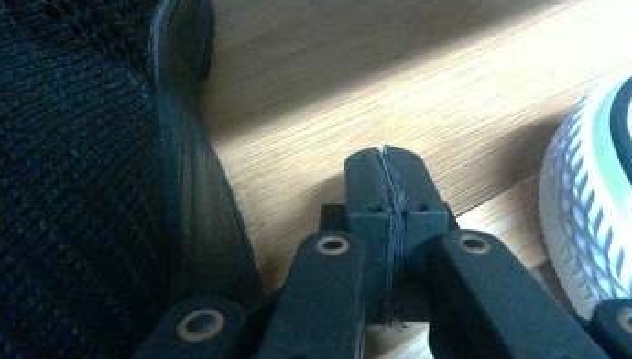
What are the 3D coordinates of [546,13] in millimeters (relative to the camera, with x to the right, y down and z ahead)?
(91, -65, 148)

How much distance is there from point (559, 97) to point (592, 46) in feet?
0.10

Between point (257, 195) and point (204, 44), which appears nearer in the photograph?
point (257, 195)

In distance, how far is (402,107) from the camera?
0.433 feet

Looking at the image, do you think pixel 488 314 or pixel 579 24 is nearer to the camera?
pixel 488 314

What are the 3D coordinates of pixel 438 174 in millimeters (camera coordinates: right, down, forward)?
(37, -1, 117)

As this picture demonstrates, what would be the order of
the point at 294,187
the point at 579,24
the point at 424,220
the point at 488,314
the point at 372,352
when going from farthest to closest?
1. the point at 579,24
2. the point at 294,187
3. the point at 372,352
4. the point at 424,220
5. the point at 488,314

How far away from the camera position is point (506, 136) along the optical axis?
12.1 centimetres

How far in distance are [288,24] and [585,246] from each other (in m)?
0.13

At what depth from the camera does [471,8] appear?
0.15m

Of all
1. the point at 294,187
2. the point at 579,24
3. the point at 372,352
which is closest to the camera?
the point at 372,352

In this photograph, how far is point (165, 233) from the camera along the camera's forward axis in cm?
8.5

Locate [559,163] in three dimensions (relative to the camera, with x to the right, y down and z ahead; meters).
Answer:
(0.058, -0.004, 0.091)

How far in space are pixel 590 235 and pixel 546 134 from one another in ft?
0.16

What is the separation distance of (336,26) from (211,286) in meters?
0.12

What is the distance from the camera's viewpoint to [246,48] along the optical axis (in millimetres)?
156

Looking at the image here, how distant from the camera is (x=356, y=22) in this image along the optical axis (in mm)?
157

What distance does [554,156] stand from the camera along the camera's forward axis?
0.10 m

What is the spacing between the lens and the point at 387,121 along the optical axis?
130 millimetres

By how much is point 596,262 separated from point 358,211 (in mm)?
52

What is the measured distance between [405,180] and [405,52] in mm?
81

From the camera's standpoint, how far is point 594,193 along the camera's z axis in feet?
0.26

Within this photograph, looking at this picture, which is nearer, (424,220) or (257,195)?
(424,220)
